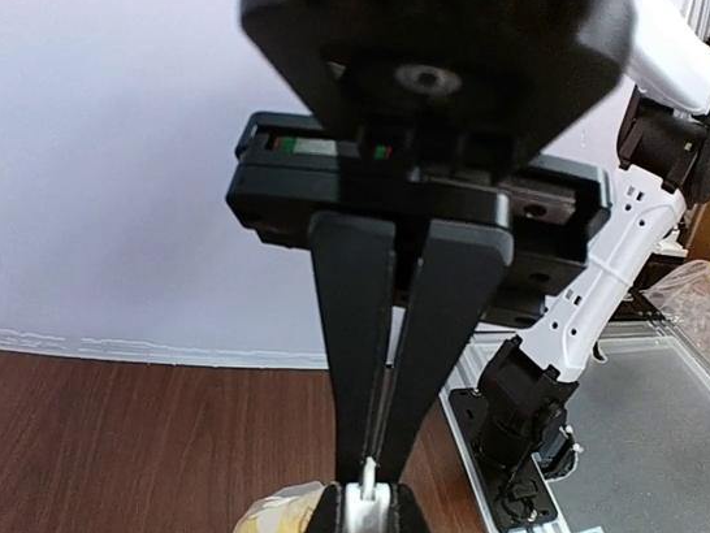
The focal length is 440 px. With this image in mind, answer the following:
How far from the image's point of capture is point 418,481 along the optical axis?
0.411 metres

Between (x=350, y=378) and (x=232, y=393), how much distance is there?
0.435m

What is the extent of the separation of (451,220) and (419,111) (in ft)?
0.136

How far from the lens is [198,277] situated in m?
0.523

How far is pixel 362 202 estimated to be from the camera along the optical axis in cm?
9.8

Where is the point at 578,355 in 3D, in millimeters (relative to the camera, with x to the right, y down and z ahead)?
(191, 76, 337)

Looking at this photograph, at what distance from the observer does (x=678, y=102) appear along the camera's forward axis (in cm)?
25.3

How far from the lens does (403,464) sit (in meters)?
0.094

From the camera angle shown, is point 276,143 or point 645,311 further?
point 645,311

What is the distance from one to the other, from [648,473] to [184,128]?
0.683 meters

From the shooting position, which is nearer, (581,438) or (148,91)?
(148,91)

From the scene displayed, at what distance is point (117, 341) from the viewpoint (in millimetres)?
550

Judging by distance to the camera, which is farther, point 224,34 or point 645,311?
point 645,311

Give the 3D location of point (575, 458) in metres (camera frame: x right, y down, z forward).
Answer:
(0.261, 0.226, 0.439)

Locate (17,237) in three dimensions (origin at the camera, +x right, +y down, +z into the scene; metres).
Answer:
(-0.436, -0.041, 0.451)

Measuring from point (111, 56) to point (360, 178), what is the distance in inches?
16.96

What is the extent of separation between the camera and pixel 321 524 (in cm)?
7.3

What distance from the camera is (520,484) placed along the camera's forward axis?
396 mm

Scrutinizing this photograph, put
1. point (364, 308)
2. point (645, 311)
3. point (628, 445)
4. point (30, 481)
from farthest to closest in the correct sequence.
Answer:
point (645, 311) → point (628, 445) → point (30, 481) → point (364, 308)

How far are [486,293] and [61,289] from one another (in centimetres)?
58.5

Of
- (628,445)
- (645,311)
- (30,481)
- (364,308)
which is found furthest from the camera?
(645,311)

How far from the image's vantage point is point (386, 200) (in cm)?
9.8

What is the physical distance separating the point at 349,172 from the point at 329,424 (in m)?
0.417
